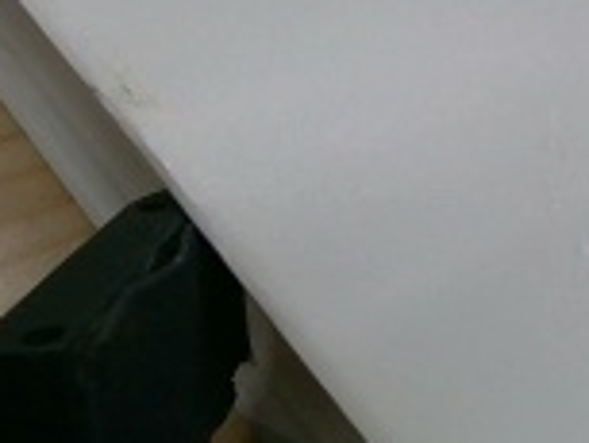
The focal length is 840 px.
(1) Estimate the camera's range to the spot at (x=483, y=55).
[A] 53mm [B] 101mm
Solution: B
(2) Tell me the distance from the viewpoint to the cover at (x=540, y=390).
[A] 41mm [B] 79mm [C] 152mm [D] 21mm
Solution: B
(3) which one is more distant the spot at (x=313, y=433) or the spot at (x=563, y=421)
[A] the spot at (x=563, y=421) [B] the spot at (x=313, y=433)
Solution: B
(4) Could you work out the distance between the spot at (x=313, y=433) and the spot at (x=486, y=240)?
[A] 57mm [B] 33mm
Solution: B
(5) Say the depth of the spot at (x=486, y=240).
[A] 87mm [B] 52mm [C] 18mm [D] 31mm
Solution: A
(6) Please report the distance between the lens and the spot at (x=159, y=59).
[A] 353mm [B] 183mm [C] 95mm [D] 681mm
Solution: C
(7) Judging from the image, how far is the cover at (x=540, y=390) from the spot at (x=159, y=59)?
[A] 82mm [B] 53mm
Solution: B
